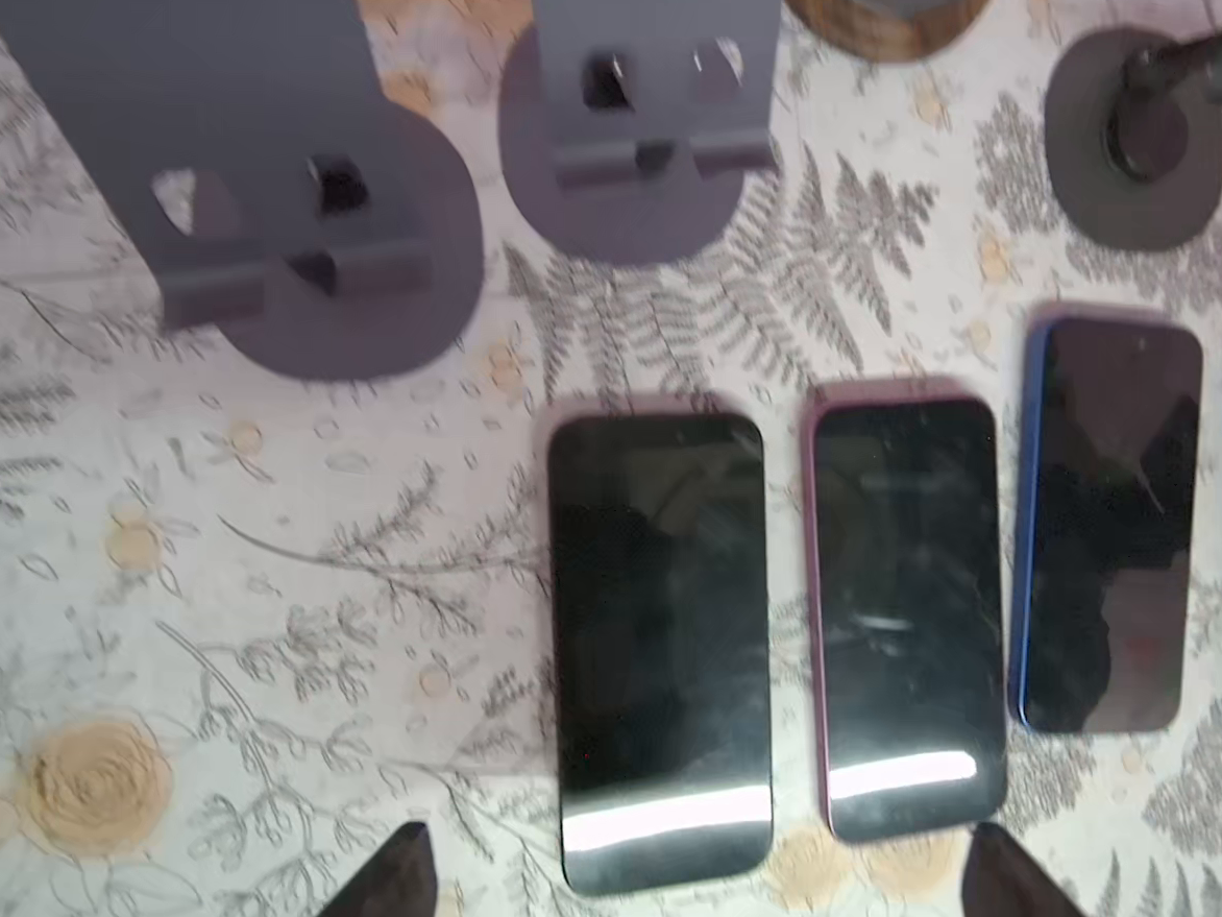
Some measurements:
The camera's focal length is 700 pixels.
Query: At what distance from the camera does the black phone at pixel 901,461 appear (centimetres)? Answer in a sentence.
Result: The camera is separated from the black phone at pixel 901,461 by 24.5 centimetres.
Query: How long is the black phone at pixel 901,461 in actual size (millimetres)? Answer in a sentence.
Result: The longest visible dimension of the black phone at pixel 901,461 is 144 millimetres.
